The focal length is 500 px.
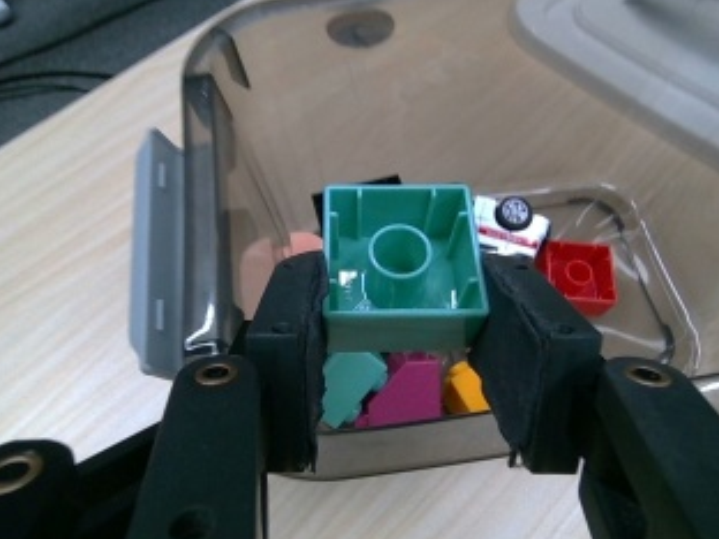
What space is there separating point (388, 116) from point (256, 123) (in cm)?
13.4

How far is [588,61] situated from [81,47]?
133.9 cm

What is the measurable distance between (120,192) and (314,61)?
0.16 meters

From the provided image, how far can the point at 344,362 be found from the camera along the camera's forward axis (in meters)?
0.19

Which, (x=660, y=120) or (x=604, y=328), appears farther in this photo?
(x=660, y=120)

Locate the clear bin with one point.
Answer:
(206, 240)

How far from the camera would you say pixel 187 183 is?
15.2cm

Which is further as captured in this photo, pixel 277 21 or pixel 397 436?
pixel 277 21

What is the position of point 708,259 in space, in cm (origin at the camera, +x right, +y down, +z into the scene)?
(19.3, -0.6, 27.4)

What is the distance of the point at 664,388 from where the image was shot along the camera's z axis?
0.209ft

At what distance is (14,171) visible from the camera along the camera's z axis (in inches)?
12.38

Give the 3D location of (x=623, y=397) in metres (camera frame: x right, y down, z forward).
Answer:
(0.033, 0.016, 0.062)

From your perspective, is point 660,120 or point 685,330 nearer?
point 685,330

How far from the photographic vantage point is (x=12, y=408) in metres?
0.25

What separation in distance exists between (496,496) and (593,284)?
11.0 cm

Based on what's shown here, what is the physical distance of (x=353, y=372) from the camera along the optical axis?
0.19 m

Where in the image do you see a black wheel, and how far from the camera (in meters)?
[508,215], 0.233 meters

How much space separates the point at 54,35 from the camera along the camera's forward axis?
128.0 cm

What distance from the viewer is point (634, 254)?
0.903 feet
